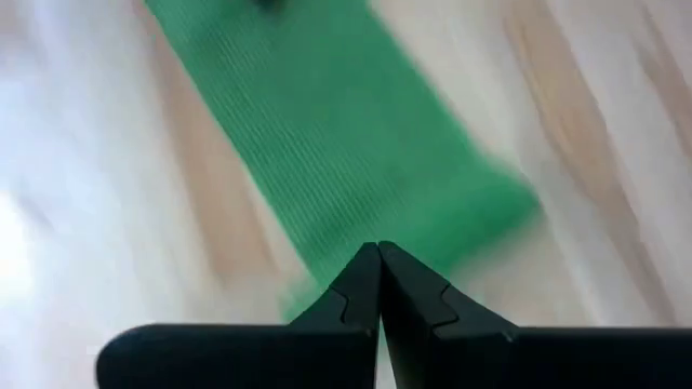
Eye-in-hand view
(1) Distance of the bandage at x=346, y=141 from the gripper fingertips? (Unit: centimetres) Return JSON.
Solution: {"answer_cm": 8.1}
